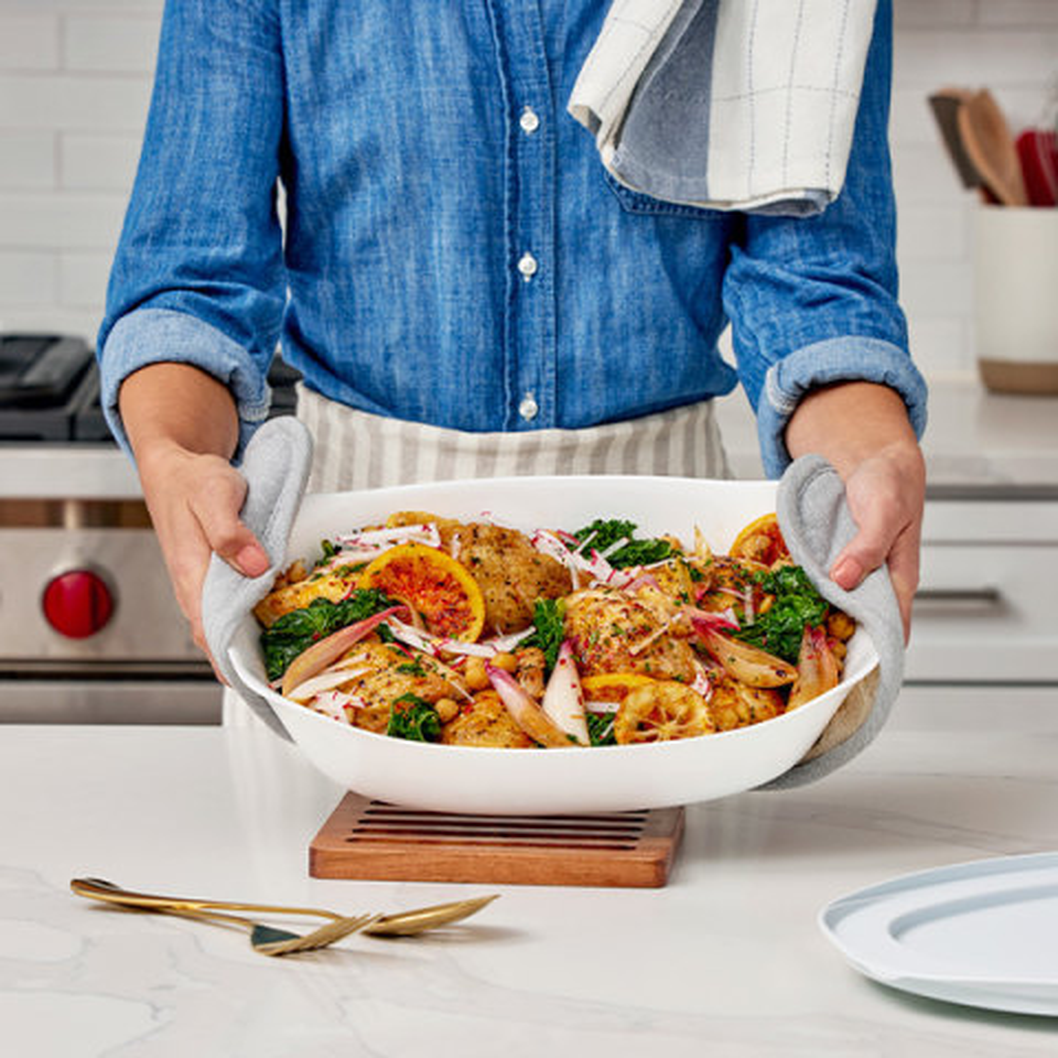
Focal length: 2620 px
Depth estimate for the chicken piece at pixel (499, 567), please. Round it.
147 centimeters
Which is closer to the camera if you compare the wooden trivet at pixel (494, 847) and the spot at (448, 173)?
The wooden trivet at pixel (494, 847)
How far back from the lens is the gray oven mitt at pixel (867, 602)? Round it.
144 centimeters
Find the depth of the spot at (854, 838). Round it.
147 centimeters
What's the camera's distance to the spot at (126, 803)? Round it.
153 centimeters
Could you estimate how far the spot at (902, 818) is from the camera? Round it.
152 centimeters
